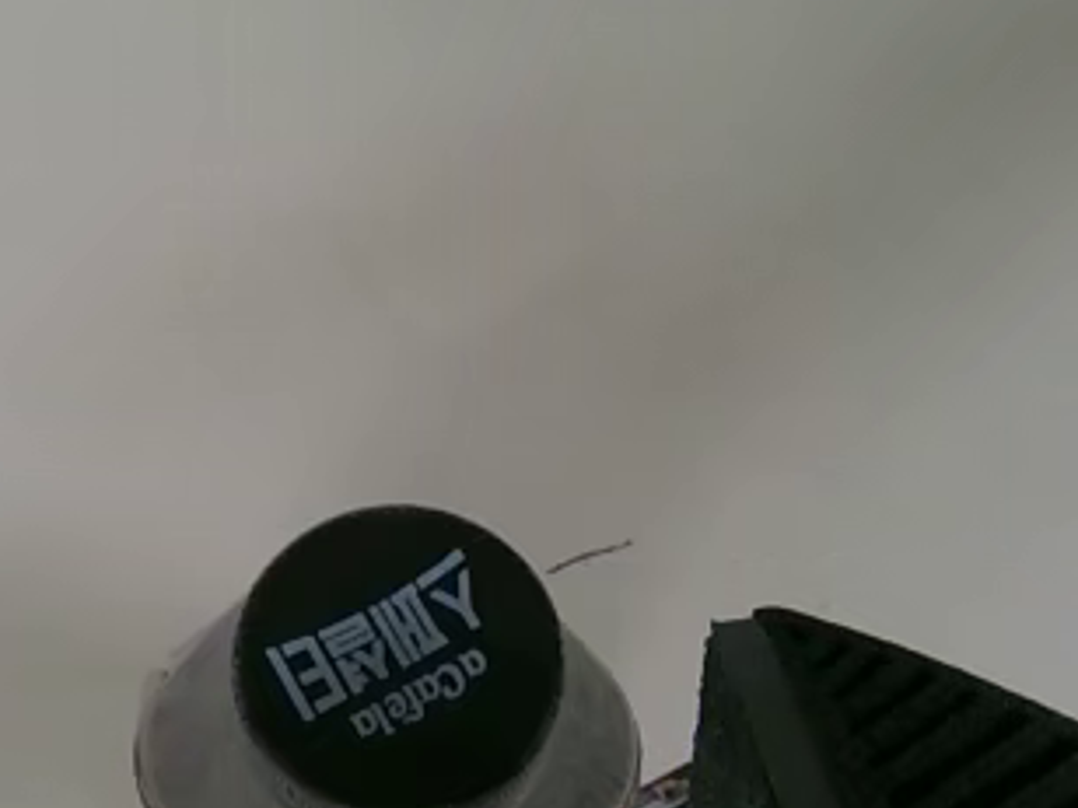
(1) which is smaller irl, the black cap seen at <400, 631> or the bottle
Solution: the black cap
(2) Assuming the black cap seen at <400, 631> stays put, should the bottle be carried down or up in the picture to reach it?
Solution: up
